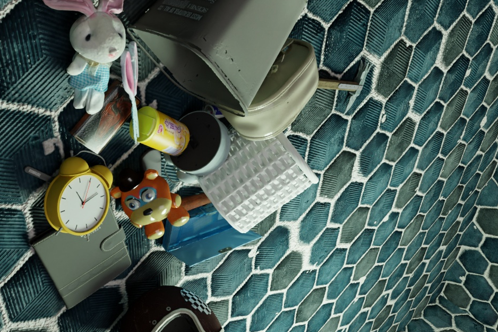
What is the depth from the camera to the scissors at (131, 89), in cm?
82.4
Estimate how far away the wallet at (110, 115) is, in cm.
84.2
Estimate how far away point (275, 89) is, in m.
0.860
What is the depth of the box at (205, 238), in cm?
112.9
